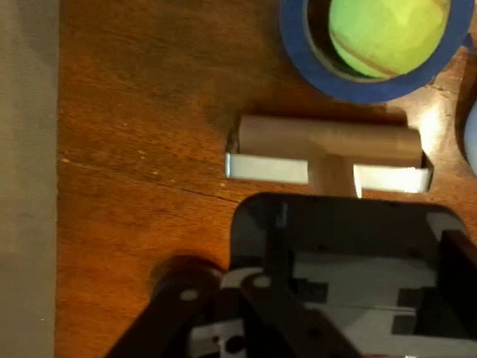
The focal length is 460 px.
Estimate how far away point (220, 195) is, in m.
0.35
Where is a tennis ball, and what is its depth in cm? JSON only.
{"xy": [387, 9], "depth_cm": 23.8}
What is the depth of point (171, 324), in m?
0.10
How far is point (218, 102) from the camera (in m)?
0.32
